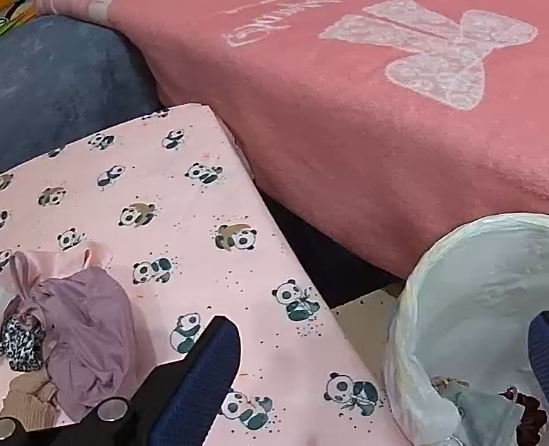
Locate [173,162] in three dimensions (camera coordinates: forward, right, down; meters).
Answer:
(0.432, -0.104, -0.059)

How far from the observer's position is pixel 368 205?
480 mm

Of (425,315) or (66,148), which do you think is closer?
(425,315)

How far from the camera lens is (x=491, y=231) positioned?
32.2cm

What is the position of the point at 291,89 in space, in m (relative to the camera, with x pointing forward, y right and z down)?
(0.462, 0.015, -0.145)

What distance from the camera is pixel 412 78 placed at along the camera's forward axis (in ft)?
1.347

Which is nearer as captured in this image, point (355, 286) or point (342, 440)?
point (342, 440)

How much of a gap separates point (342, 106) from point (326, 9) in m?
0.205

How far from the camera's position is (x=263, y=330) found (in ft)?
0.994

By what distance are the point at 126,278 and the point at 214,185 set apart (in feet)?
0.392

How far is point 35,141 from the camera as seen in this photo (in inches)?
25.24

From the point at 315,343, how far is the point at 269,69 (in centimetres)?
31.3

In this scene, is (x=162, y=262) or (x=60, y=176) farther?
(x=60, y=176)

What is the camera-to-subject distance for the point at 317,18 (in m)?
0.519

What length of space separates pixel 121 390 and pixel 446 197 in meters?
0.330

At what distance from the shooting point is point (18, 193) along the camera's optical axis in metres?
0.430

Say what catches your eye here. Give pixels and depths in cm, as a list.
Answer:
- pink blanket [517, 133]: 35.2 cm

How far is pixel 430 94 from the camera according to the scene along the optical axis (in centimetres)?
39.2
